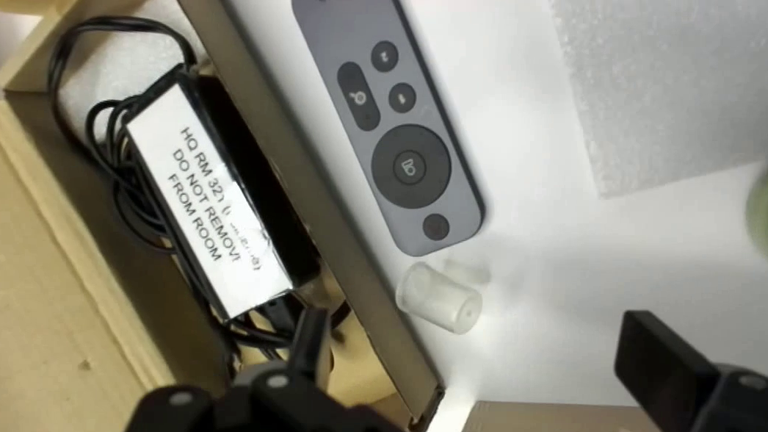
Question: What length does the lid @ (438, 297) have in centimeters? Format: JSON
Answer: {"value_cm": 4.3}

